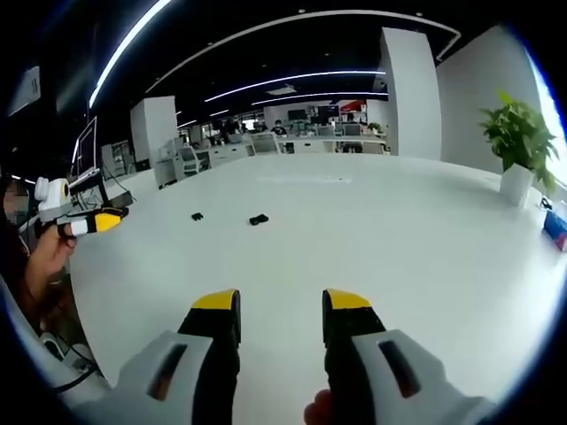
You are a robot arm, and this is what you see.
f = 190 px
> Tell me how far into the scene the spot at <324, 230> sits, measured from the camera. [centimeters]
28 centimeters
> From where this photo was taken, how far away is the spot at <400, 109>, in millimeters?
1704 millimeters
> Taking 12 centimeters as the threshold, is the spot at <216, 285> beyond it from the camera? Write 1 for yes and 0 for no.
1
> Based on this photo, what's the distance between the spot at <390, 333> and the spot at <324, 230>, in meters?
0.22 meters
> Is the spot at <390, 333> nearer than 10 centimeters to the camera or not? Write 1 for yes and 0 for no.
1
